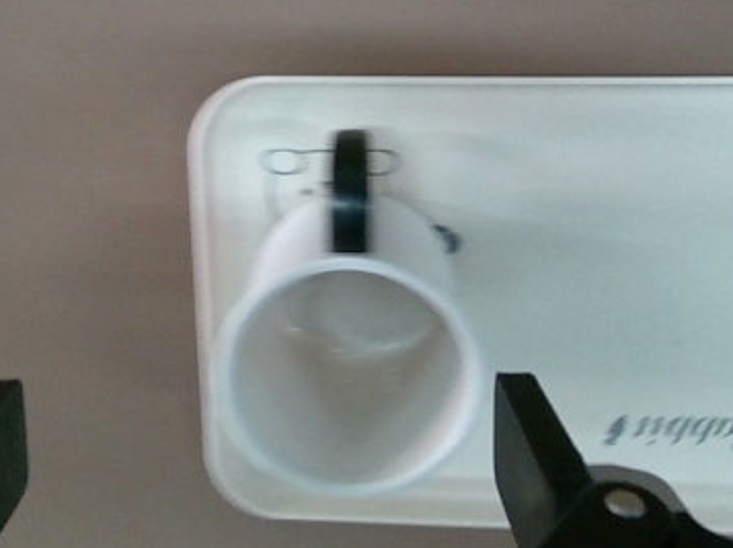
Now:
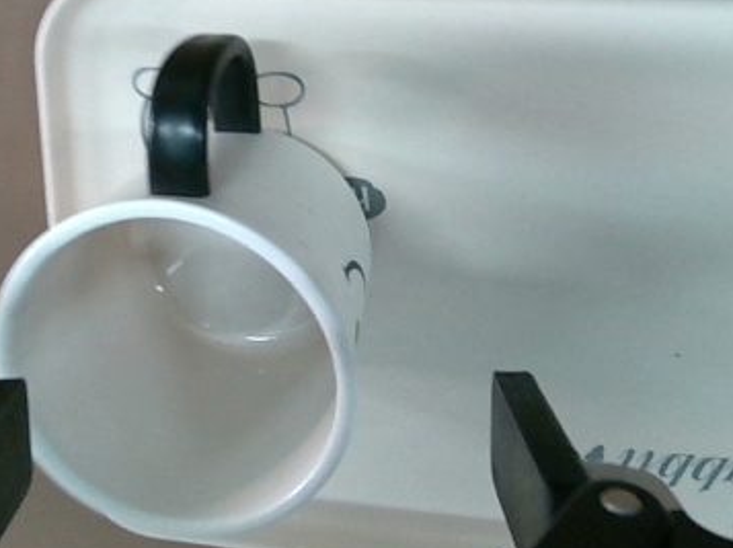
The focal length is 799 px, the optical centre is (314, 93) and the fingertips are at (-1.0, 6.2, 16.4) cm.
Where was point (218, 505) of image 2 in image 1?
[379, 473]
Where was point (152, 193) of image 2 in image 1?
[333, 252]
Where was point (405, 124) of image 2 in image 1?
[475, 184]
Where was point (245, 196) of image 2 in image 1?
[395, 249]
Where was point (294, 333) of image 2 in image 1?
[411, 349]
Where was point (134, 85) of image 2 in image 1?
[262, 163]
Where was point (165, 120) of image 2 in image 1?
[342, 198]
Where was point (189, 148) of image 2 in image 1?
[358, 218]
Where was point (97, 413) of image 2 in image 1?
[281, 415]
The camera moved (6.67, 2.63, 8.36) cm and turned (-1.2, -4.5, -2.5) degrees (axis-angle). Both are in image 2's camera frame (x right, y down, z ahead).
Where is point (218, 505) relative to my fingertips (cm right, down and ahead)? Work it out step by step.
In image 1: (379, 473)
Lens distortion: small
With the camera's turn undone = (379, 473) rotated by (1.2, 4.5, 2.5) degrees = (425, 460)
Disparity in x = 425 - 218 = 207 px
Pixels from centre = 425 - 314 = 111 px
Depth = (focal length * move right - pixels from centre * move ahead) / disparity = (799 * 6.67 - 111 * 8.36) / 207 = (5329.33 - 927.96) / 207 = 4401.37 / 207 = 21.3 cm
Right of the camera = (x - centre x) * depth / focal length = (218 - 314) * 21.3 / 799 = -2.6 cm
Down from the camera = (y - centre y) * depth / focal length = (505 - 93) * 21.3 / 799 = 11.0 cm
Offset = (right, down, depth) - fingertips = (-2.6, 11.0, 21.3) - (-1.0, 6.2, 16.4) = (-1.6, 4.8, 4.9) cm
Would the fingertips close on that exact spot? no
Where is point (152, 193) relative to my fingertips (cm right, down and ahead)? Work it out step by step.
In image 1: (333, 252)
Lens distortion: small
With the camera's turn undone = (333, 252) rotated by (1.2, 4.5, 2.5) degrees = (389, 237)
Disparity in x = 389 - 152 = 237 px
Pixels from centre = 389 - 314 = 75 px
Depth = (focal length * move right - pixels from centre * move ahead) / disparity = (799 * 6.67 - 75 * 8.36) / 237 = (5329.33 - 627) / 237 = 4702.33 / 237 = 19.8 cm
Right of the camera = (x - centre x) * depth / focal length = (152 - 314) * 19.8 / 799 = -4.0 cm
Down from the camera = (y - centre y) * depth / focal length = (193 - 93) * 19.8 / 799 = 2.5 cm
Offset = (right, down, depth) - fingertips = (-4.0, 2.5, 19.8) - (-1.0, 6.2, 16.4) = (-3.0, -3.7, 3.4) cm
Would the fingertips close on that exact spot? no
